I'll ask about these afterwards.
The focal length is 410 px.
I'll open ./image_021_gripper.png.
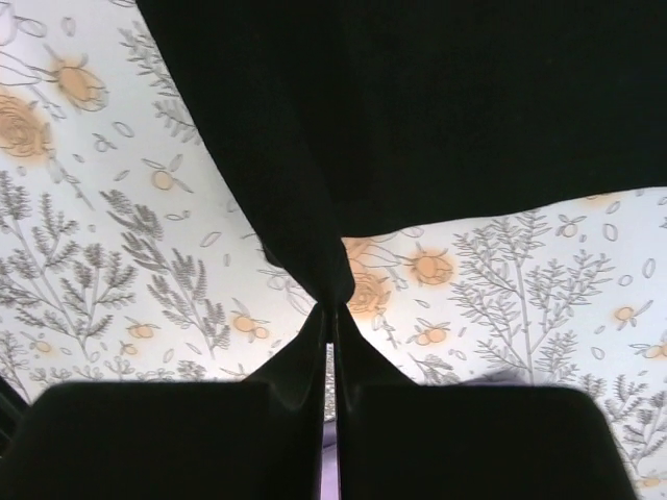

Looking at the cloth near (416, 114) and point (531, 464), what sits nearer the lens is point (531, 464).
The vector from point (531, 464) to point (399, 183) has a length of 5.6 inches.
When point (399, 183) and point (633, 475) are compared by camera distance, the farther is point (633, 475).
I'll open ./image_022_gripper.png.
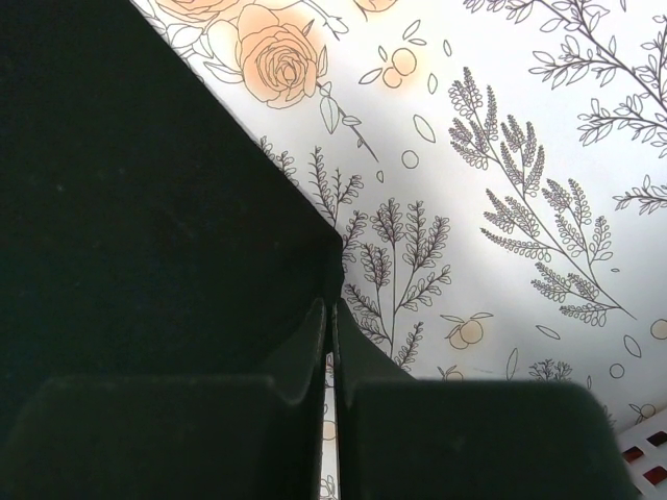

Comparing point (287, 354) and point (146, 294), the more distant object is point (146, 294).
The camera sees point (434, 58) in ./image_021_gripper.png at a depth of 5.5 inches.
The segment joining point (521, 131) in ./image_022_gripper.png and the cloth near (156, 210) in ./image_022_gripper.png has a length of 5.1 inches.
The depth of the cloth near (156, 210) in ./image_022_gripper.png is 5.7 inches.
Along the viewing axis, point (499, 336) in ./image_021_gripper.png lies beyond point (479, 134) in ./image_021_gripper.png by 2.8 inches.
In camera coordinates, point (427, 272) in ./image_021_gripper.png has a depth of 8.0 inches.
